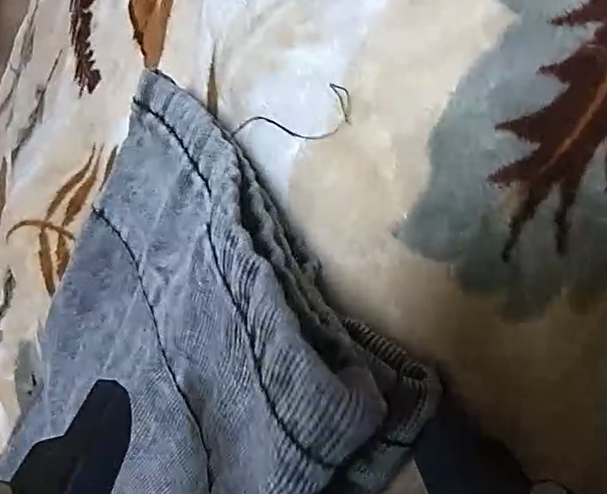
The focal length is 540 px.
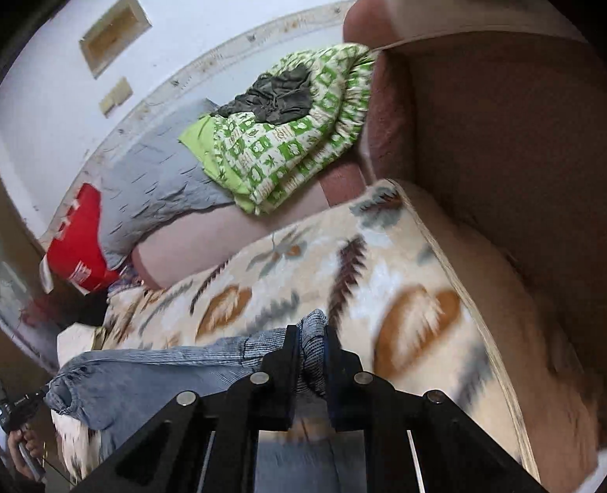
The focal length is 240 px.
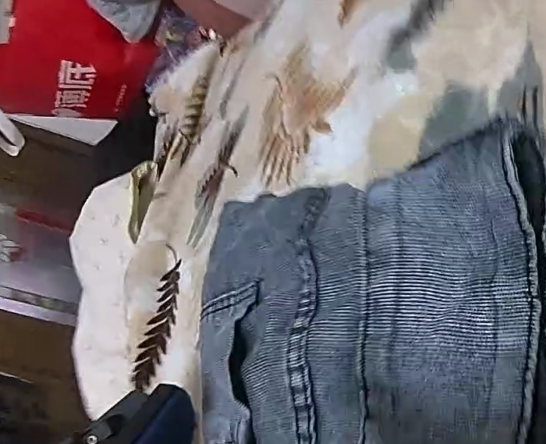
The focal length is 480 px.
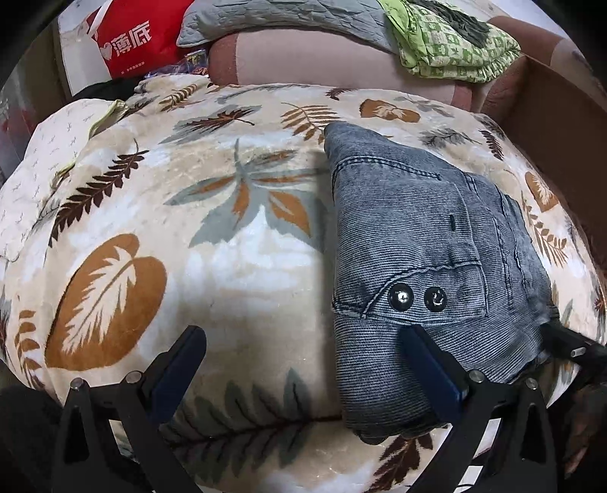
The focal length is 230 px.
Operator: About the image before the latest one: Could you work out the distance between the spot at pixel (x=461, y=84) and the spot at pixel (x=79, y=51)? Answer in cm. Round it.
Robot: 77 cm
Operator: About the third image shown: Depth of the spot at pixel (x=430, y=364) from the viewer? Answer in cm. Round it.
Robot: 15 cm
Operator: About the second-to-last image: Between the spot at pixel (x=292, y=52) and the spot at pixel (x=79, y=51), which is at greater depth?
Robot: the spot at pixel (x=79, y=51)
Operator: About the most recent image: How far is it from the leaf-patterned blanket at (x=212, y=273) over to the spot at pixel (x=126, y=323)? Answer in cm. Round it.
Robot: 7 cm
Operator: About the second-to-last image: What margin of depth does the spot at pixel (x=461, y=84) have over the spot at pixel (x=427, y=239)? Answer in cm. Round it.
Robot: 6 cm
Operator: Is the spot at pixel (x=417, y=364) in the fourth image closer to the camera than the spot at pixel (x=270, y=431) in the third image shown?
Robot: yes
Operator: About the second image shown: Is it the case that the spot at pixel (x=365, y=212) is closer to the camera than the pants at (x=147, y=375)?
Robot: no
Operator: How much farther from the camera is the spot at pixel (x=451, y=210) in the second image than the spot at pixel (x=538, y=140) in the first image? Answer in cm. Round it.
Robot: 30 cm
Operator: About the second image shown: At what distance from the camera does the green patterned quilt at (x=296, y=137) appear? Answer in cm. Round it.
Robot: 45 cm
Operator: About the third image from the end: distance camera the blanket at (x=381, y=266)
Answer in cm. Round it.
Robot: 38 cm
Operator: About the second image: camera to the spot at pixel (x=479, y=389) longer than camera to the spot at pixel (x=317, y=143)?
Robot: no
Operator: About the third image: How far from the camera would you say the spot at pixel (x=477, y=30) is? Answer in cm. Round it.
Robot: 21 cm
